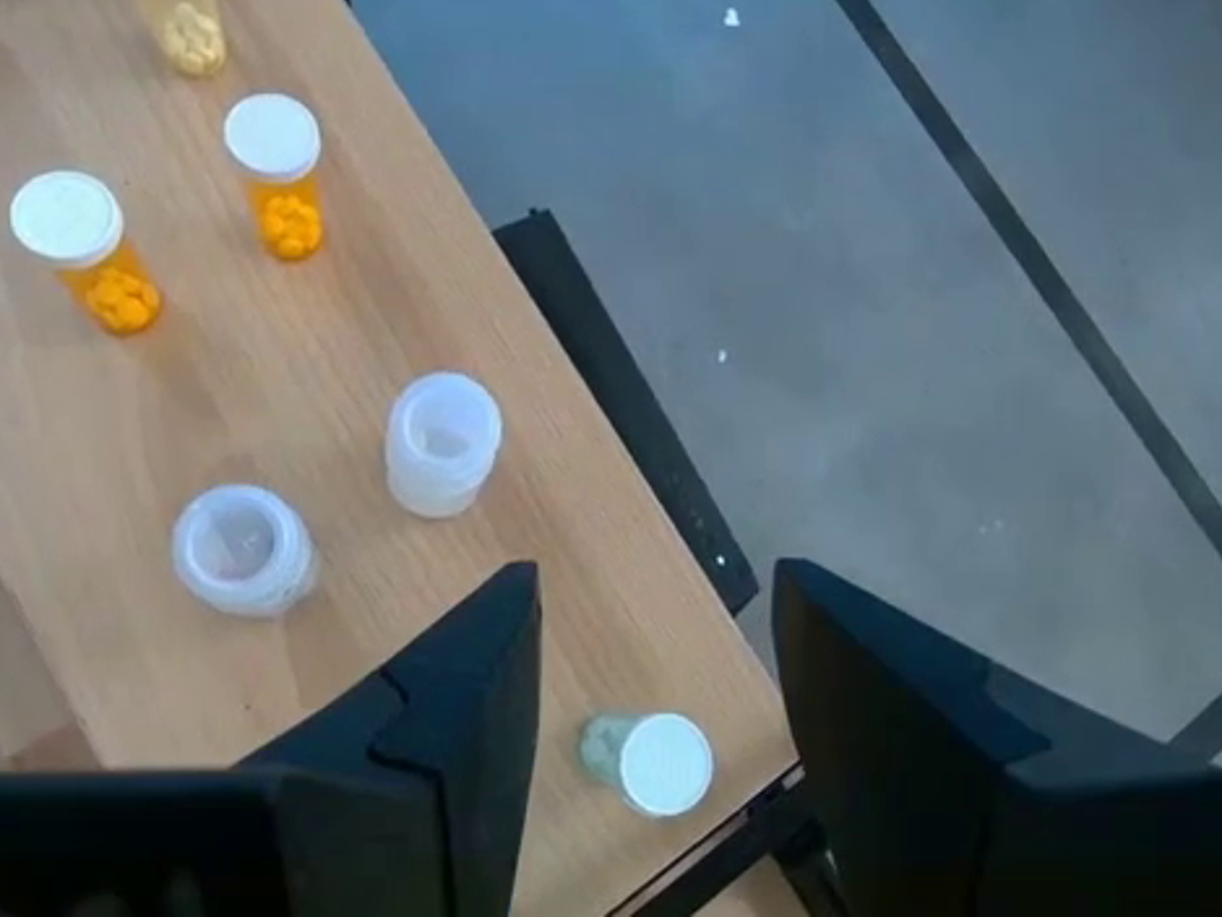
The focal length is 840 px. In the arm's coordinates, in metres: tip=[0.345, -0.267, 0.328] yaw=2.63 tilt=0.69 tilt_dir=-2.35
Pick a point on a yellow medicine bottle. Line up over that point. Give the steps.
Yellow medicine bottle: at (66, 212)
Where the gripper would land: (501, 664)
Error right in the picture ~ -0.131 m
Error up in the picture ~ 0.112 m
Picture right, in the arm's axes = (cos(yaw), sin(yaw)) = (cos(2.63), sin(2.63)) = (-0.872, 0.490)
Picture up, in the arm's axes = (-sin(yaw), cos(yaw)) = (-0.490, -0.872)
Move = error right * picture right + error up * picture up = -0.131 * (-0.872, 0.490) + 0.112 * (-0.490, -0.872) = (0.059, -0.162) m
Target = tip + move = (0.345, -0.267) + (0.059, -0.162) = (0.404, -0.429) m
Length of the move = sqrt(0.059**2 + (-0.162)**2) = 0.172 m
Lined up already (within 0.02 m)? 0.172 >= 0.02, so no
